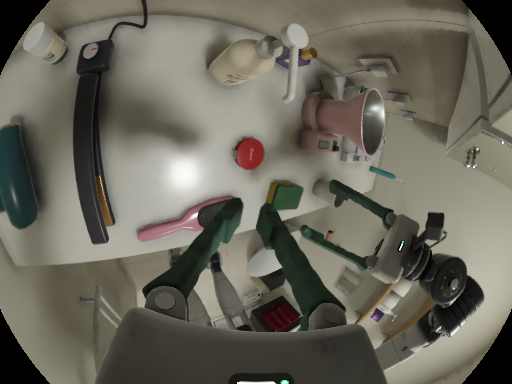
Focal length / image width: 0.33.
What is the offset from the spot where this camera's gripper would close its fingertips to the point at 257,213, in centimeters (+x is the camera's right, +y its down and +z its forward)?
(1.0, 3.1, 25.1)

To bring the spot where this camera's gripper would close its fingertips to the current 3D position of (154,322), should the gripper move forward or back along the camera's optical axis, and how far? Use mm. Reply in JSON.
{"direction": "back", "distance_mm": 139}

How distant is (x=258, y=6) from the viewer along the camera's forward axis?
0.156 metres

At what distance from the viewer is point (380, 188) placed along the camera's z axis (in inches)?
32.07

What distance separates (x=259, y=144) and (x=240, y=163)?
56 mm

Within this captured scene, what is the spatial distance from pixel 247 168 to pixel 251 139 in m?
0.059

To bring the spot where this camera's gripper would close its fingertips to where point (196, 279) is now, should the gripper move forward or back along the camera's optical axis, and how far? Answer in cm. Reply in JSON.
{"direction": "back", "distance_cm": 8.6}

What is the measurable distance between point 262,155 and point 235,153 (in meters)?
0.062

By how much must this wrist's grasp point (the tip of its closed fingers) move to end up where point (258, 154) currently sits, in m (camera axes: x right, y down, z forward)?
(0.011, -0.100, 0.168)

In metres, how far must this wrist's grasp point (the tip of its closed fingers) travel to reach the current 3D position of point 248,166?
0.182

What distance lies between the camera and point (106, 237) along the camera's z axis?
0.597ft

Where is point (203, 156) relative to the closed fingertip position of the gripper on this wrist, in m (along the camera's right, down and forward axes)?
(-0.092, -0.090, 0.127)

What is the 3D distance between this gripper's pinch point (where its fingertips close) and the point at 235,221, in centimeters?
2.9

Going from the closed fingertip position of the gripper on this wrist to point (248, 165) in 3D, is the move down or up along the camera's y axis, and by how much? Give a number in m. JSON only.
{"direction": "up", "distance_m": 0.077}

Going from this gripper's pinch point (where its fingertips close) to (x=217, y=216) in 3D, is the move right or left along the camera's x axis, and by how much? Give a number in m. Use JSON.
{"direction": "left", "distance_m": 0.025}

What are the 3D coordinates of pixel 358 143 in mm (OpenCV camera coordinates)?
(207, -98, 290)

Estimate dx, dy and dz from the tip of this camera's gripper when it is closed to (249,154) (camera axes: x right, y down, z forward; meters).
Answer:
(-0.007, -0.098, 0.157)

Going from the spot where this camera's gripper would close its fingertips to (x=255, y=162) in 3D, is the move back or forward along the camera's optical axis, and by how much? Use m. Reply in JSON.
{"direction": "forward", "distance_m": 0.171}

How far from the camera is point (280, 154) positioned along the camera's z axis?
39.6 cm

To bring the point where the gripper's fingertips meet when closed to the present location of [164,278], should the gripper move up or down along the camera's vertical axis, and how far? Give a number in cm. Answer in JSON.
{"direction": "down", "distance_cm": 1.9}
